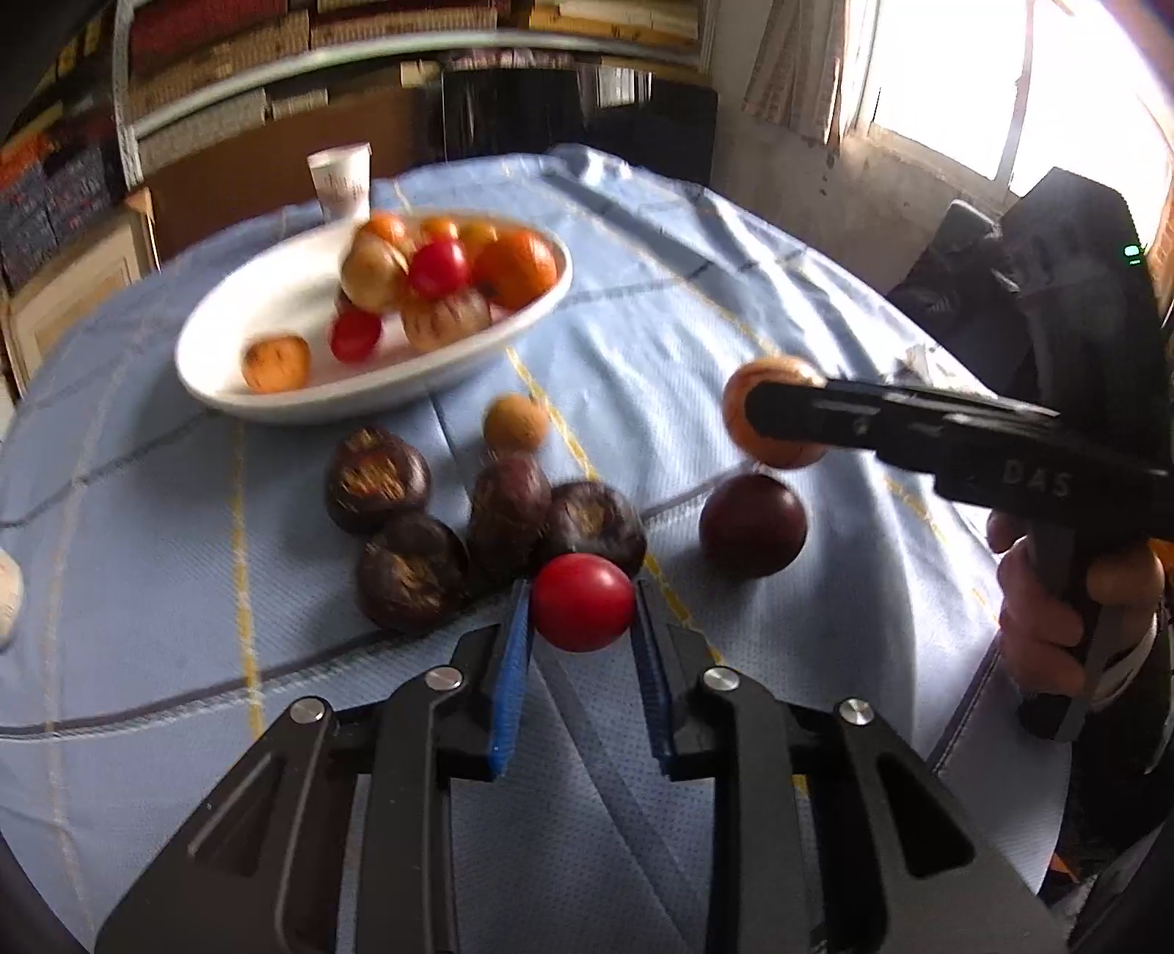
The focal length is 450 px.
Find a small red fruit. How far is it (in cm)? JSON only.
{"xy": [580, 601], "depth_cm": 11.0}
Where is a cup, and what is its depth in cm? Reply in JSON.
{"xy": [340, 170], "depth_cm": 34.0}
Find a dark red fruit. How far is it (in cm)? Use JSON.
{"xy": [752, 528], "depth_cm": 14.6}
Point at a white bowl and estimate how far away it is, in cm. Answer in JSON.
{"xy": [287, 289], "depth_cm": 26.7}
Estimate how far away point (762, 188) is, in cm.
127.0
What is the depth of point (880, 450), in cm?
10.6
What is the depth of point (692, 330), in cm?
27.8
